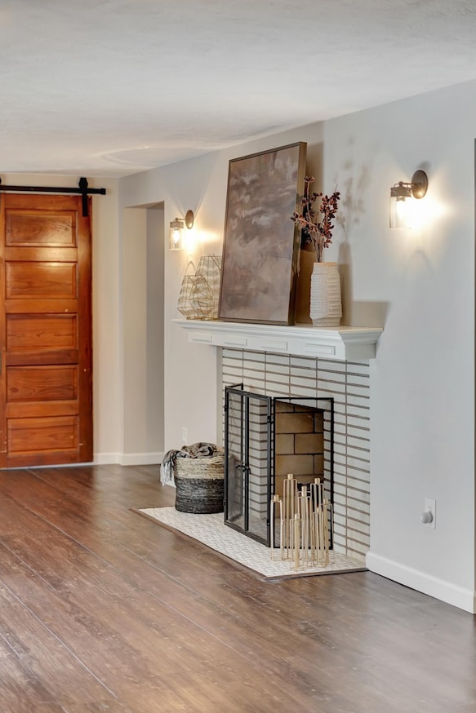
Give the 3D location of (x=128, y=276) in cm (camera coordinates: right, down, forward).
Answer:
(-91, -66, 794)

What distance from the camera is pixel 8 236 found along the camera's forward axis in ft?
25.2

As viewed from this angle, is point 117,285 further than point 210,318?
Yes

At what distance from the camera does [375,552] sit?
190 inches

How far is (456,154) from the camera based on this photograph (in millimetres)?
4203

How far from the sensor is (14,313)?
25.4ft

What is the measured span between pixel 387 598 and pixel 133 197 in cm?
439

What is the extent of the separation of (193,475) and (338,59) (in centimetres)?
309

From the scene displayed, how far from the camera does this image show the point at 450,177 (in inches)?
168

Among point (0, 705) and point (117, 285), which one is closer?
point (0, 705)

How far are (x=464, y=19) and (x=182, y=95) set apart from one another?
5.28 feet

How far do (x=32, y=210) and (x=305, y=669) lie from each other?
17.1ft

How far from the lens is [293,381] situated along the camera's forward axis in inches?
218

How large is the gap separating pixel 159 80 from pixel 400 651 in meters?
2.55

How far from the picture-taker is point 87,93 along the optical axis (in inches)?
173

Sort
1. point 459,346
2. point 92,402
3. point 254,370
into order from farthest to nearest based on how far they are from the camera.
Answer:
1. point 92,402
2. point 254,370
3. point 459,346

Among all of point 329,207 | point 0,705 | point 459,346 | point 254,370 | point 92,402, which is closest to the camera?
point 0,705

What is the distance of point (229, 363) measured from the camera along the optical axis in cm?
632

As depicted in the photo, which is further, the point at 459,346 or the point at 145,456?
the point at 145,456

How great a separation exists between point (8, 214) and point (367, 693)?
18.0ft

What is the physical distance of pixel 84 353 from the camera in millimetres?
7965

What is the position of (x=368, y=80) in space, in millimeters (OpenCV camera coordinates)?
(561, -1188, 4100)

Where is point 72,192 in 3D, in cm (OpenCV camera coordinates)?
(-136, -135, 783)
